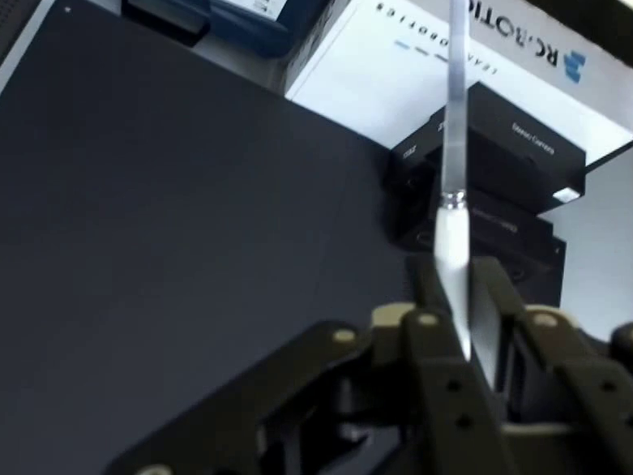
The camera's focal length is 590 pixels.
How much farther from the camera is pixel (133, 63) than pixel (459, 289)? In mm, please. Answer in JSON.
Answer:
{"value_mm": 625}
How much farther from the camera is pixel (7, 472) than pixel (449, 266)? In mm, please. Answer in JSON.
Answer:
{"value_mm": 452}
How much is the distance from pixel (361, 44) to pixel (449, 266)? In mm, please. Answer in JSON.
Answer:
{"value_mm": 622}
In this picture, how far from the camera is pixel (507, 178)? In mm, please. Answer in JSON.
Answer:
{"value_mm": 783}
What distance separates pixel (361, 44) from the camera? In mm, please. Answer in JSON.
Answer:
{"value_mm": 736}
